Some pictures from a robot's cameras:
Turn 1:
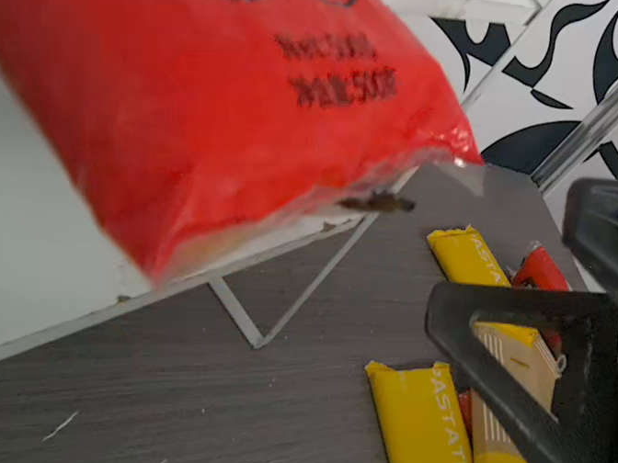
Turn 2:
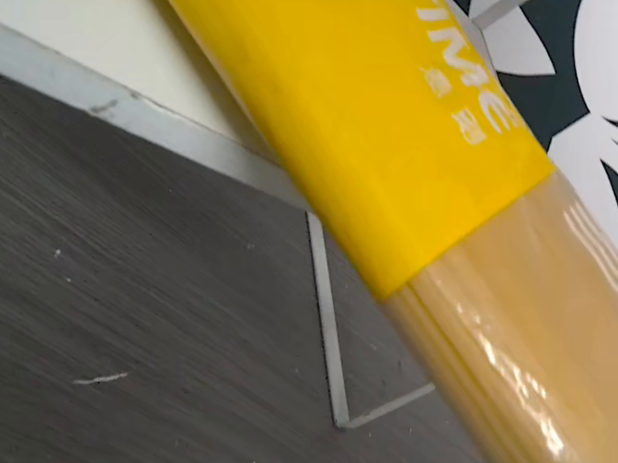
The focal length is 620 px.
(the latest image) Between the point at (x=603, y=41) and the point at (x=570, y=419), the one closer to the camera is the point at (x=570, y=419).
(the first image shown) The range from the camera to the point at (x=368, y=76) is 0.122m.
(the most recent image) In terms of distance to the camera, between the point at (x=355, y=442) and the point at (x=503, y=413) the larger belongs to the point at (x=355, y=442).
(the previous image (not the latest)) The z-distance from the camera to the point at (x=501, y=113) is 0.877m.
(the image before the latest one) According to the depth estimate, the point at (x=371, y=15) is 0.134m from the camera.
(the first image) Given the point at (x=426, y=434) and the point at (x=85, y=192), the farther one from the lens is the point at (x=426, y=434).
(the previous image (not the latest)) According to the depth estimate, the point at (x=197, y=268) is 0.097m from the camera.
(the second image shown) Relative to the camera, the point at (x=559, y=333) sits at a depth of 0.139m.
